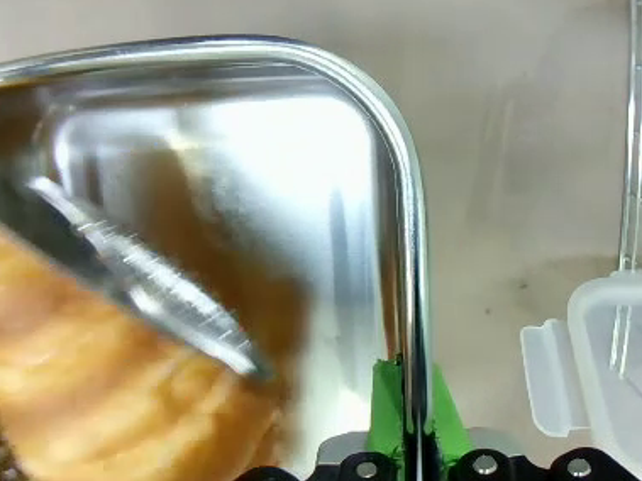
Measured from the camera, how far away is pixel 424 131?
1.085 feet

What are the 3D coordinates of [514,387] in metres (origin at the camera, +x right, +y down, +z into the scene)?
(0.118, 0.092, 0.362)

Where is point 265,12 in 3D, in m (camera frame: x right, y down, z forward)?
(-0.033, -0.126, 0.325)

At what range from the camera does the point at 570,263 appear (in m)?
0.337

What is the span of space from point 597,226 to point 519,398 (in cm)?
11.9

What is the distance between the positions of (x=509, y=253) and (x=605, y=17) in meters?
0.146

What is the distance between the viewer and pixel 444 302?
1.160ft

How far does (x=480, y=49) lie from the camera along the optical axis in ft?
1.030

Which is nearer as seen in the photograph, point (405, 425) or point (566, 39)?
point (405, 425)

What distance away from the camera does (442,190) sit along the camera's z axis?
33.7 cm

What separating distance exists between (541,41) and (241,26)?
6.57 inches

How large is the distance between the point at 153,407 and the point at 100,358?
19mm

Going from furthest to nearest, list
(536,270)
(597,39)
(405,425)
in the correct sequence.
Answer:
1. (536,270)
2. (597,39)
3. (405,425)

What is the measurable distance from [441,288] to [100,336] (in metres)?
0.236

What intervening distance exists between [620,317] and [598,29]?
0.172 meters

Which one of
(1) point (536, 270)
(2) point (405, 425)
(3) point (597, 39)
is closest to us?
(2) point (405, 425)

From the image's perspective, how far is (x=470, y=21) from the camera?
12.23 inches

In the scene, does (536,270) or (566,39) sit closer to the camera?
(566,39)

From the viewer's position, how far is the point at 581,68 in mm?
308

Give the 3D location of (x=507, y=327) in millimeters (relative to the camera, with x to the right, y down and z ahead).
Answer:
(110, 53, 352)

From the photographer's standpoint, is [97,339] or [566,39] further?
[566,39]

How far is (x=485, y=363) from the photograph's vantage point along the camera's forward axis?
0.360 m

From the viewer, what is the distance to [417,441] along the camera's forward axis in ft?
0.446
